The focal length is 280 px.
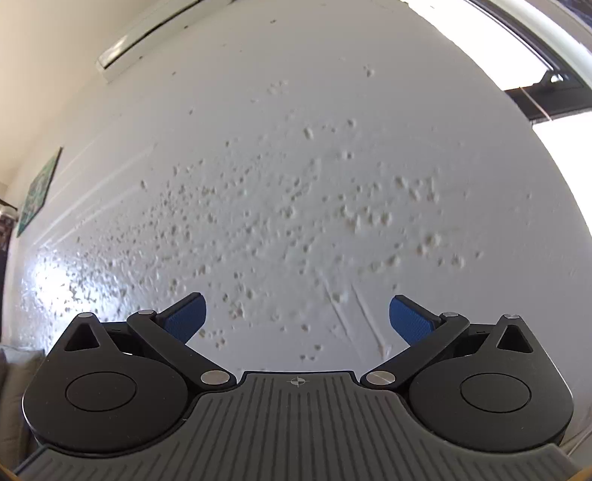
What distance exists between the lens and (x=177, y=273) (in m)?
0.500

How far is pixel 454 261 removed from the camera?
35.6 centimetres

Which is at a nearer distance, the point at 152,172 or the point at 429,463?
the point at 429,463

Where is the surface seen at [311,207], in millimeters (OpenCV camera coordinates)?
(26, -53, 457)

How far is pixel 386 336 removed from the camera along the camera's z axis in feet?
1.155

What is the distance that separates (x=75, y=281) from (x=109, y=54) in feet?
4.071

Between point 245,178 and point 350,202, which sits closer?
point 350,202

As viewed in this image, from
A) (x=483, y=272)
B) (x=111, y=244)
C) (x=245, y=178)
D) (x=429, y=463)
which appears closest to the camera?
(x=429, y=463)

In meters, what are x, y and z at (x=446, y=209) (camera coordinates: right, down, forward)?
(0.229, -0.047, 0.384)

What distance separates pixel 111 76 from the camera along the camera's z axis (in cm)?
108.5

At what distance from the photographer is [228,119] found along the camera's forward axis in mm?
600

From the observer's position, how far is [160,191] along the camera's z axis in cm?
59.2

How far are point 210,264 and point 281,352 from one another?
0.654ft

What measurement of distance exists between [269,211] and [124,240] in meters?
0.379

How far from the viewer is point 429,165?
0.416 m

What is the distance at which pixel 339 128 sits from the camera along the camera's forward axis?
0.495 meters

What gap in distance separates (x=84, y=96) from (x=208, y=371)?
2.024 m

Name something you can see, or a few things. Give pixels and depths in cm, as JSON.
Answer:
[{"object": "pitted white wall", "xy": [295, 184], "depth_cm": 48.1}]
